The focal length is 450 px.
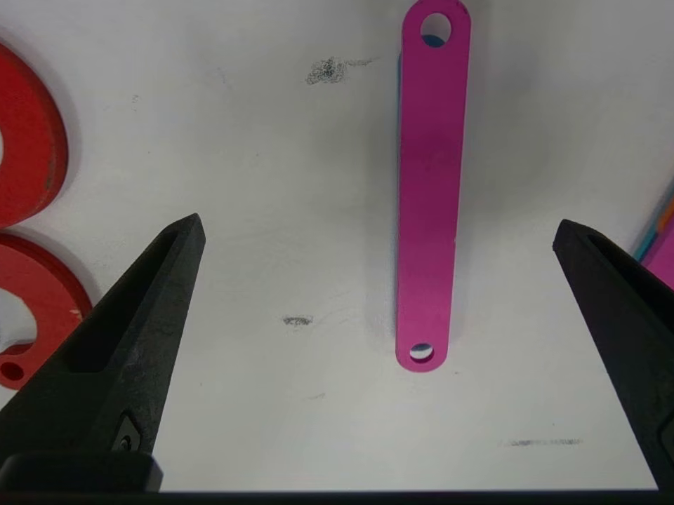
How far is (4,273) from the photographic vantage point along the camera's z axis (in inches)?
6.77

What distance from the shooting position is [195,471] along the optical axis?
0.724ft

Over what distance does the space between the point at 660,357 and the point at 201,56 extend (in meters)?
0.147

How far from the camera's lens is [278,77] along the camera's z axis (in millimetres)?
148

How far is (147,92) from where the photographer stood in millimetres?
152

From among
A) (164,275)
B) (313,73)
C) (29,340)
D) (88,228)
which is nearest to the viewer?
(164,275)

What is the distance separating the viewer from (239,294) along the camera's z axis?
0.593 ft

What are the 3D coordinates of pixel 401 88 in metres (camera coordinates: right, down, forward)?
(0.020, -0.051, 0.141)

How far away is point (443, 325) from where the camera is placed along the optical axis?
16.9 cm

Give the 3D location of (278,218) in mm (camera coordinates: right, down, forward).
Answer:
(-21, -13, 167)

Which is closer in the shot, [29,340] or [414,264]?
[414,264]

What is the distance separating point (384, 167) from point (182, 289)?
0.084 meters

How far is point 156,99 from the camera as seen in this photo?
0.501 ft

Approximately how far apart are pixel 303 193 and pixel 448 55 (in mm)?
66

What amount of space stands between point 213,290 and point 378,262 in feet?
0.218

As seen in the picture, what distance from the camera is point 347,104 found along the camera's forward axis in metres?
0.151

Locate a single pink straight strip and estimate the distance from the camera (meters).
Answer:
(430, 189), 0.150 meters

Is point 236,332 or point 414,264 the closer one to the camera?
point 414,264
